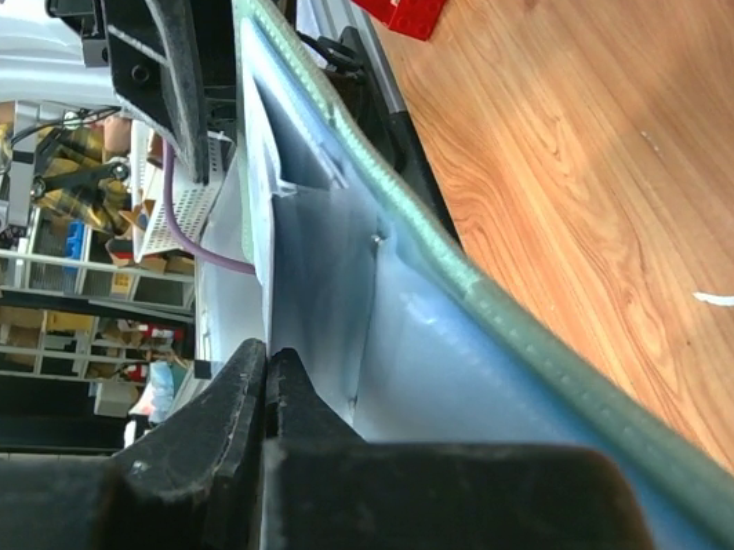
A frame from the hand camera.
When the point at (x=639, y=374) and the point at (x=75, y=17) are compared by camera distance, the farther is the point at (x=75, y=17).
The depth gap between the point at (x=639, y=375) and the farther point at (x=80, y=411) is 174.5 in.
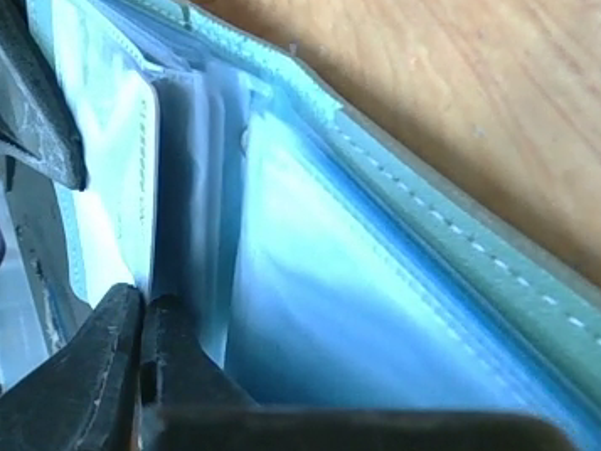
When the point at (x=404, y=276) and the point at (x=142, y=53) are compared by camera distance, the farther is the point at (x=142, y=53).
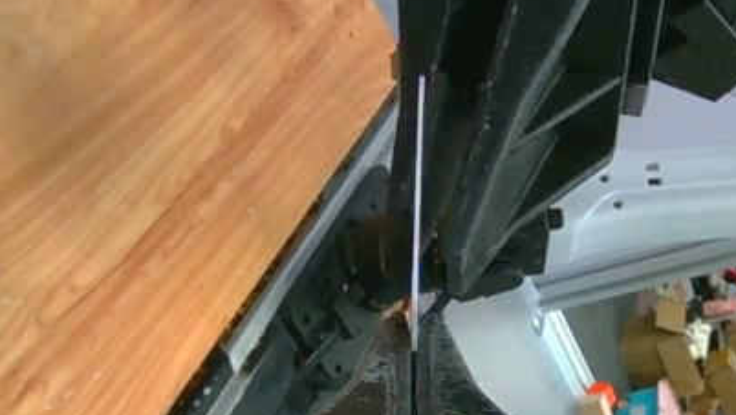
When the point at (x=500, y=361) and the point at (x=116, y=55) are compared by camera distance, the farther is the point at (x=500, y=361).
